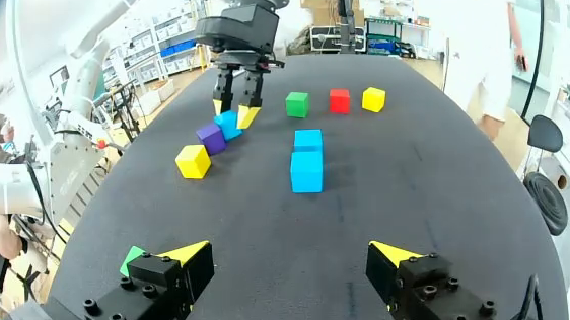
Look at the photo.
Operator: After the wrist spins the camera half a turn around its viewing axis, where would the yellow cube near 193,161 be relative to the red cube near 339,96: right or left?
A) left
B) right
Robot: B
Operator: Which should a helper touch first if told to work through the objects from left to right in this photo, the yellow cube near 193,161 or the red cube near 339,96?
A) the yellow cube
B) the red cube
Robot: A
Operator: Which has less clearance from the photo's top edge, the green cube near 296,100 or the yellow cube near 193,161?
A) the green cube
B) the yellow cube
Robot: A
